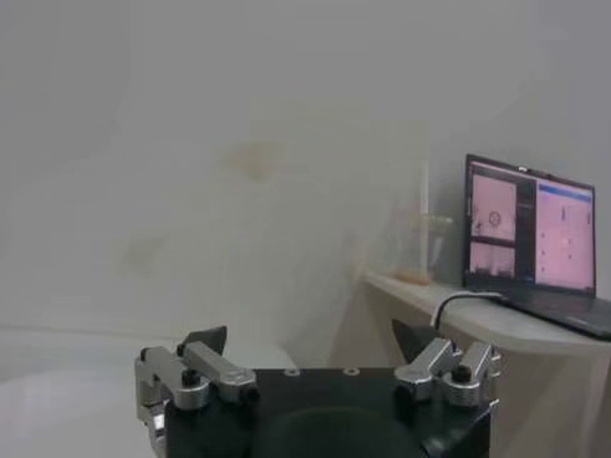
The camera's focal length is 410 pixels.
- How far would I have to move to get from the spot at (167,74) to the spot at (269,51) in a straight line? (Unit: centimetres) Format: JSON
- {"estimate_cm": 17.7}
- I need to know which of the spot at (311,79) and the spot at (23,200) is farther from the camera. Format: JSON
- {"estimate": "spot at (311,79)"}
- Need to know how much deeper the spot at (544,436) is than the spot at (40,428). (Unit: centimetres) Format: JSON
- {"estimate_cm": 64.1}
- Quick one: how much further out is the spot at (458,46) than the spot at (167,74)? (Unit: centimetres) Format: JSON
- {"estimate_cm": 18.3}
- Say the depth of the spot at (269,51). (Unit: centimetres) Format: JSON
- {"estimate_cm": 70.7}
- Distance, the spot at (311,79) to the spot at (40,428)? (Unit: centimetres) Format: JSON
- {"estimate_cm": 63.9}
